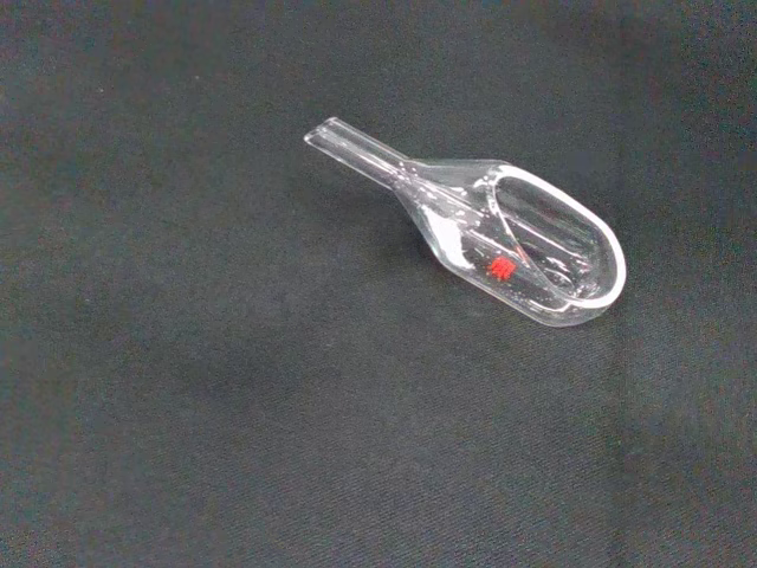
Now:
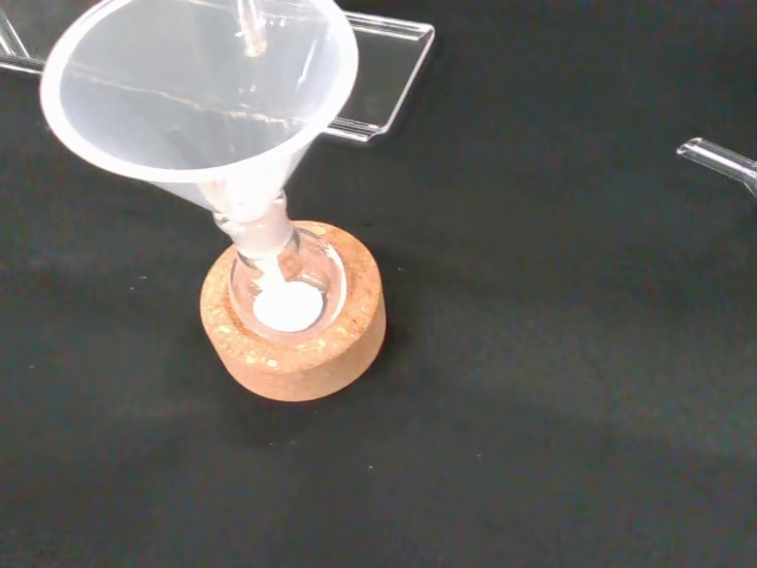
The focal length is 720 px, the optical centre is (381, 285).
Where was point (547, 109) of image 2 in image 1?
[135, 62]
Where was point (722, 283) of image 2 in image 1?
[337, 357]
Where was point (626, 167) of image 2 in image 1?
[234, 159]
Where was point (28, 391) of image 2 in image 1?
out of view
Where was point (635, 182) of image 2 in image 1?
[242, 184]
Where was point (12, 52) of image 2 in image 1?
out of view
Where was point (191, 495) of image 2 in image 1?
out of view
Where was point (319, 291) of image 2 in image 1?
out of view
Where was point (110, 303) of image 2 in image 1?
out of view
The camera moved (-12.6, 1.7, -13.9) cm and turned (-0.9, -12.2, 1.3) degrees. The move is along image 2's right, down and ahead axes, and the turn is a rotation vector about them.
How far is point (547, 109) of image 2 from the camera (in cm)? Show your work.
Match in image 1: (135, 62)
Lens distortion: small
Corrected for the turn = (135, 62) rotated by (0.9, 12.2, -1.3) degrees = (291, 64)
Disparity in x = 291 - 547 = -256 px
Pixels from centre = 291 - 381 = -90 px
Depth = (focal length × move right - pixels from centre × move ahead) / disparity = (720 × (-12.6) - (-90) × (-13.9)) / (-256) = (-9072 - 1251) / (-256) = -10323 / (-256) = 40.3 cm
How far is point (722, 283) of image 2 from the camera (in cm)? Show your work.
Match in image 1: (337, 357)
Lens distortion: small
Corrected for the turn = (337, 357) rotated by (0.9, 12.2, -1.3) degrees = (493, 345)
Disparity in x = 493 - 722 = -229 px
Pixels from centre = 493 - 381 = 112 px
Depth = (focal length × move right - pixels from centre × move ahead) / disparity = (720 × (-12.6) - 112 × (-13.9)) / (-229) = (-9072 - (-1556.8)) / (-229) = -7515.2 / (-229) = 32.8 cm
